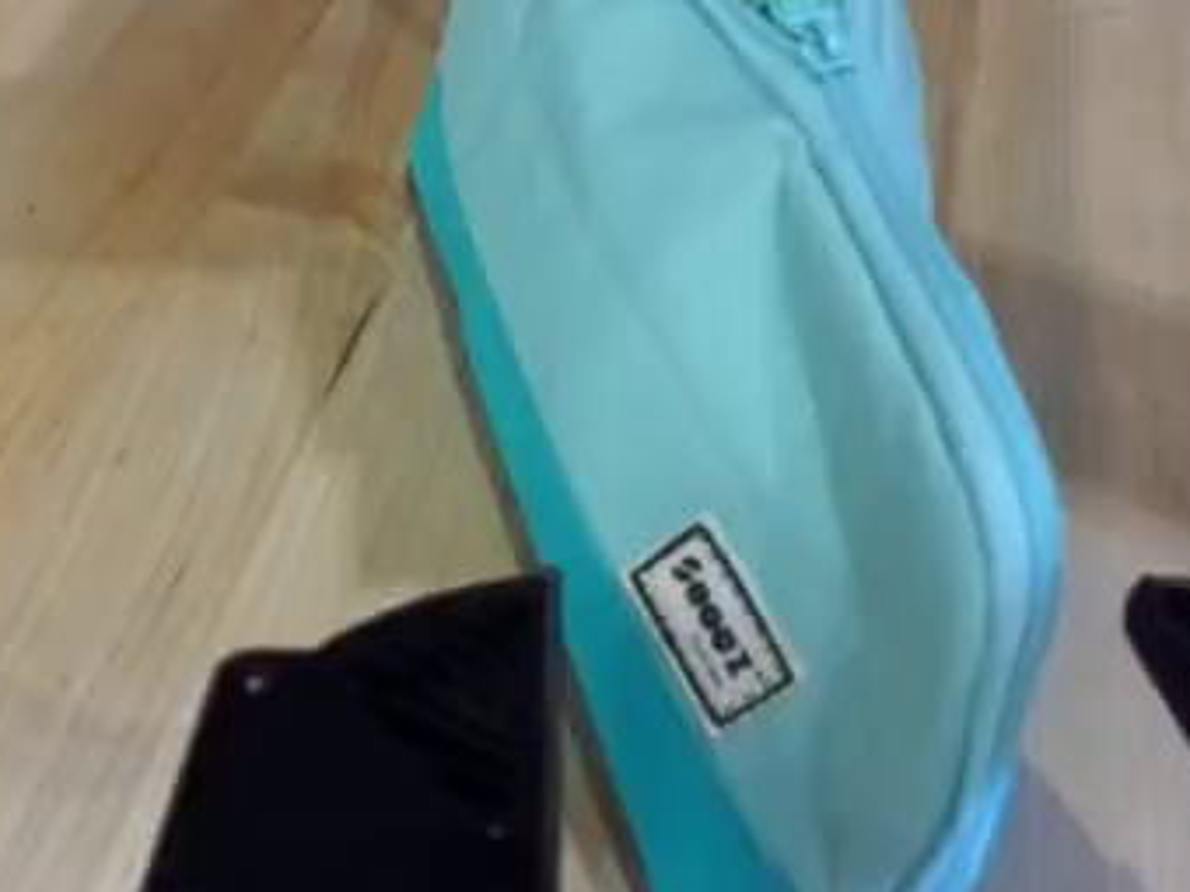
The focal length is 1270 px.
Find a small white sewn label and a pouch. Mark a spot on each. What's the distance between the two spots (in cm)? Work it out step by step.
Small white sewn label: pixel (712, 627), depth: about 21.7 cm
Pouch: pixel (764, 456), depth: about 21.6 cm
Difference in the image plane: about 3.0 cm
Depth difference = 21.7 - 21.6 = 0.1 cm
Distance = sqrt(difference in the image plane^2 + depth difference^2) = sqrt(3.0^2 + 0.1^2) = 3.0 cm
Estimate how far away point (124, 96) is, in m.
0.325
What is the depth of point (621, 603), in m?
0.229
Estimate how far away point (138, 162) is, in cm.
31.4
